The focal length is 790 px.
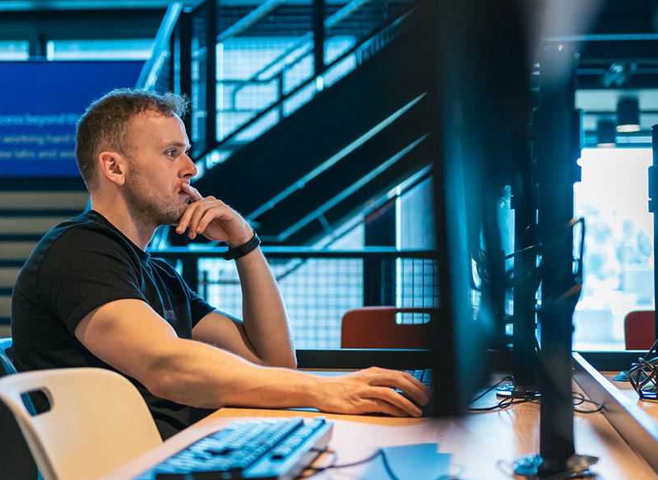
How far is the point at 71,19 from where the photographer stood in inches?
270

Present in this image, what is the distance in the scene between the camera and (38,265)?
1653mm

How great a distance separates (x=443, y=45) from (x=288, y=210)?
15.8 feet

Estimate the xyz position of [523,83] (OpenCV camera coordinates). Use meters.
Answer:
(0.17, -0.13, 0.68)

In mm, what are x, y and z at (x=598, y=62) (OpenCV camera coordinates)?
(363, -240, 1063)

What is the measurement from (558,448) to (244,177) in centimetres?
355

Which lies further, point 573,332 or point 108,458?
point 108,458

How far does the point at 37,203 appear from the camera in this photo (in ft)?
17.6

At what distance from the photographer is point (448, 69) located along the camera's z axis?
0.54m

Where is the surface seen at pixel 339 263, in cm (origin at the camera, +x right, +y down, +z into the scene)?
(7, 15, 490)

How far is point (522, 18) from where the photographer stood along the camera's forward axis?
593 millimetres

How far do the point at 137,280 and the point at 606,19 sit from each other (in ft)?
3.94

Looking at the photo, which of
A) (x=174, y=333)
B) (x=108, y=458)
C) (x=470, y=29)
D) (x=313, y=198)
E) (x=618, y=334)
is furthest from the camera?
(x=618, y=334)

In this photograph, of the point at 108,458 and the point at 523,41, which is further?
the point at 108,458

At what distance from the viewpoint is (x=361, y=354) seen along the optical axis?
2097 mm

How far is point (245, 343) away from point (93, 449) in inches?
37.5

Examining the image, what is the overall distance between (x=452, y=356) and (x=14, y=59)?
5533 mm

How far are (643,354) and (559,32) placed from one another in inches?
48.3

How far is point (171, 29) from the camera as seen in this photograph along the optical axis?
4.62m

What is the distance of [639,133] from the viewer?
7.66 m

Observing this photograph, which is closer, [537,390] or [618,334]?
[537,390]

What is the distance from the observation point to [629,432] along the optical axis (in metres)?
1.12

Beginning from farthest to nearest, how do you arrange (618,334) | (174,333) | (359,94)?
1. (618,334)
2. (359,94)
3. (174,333)
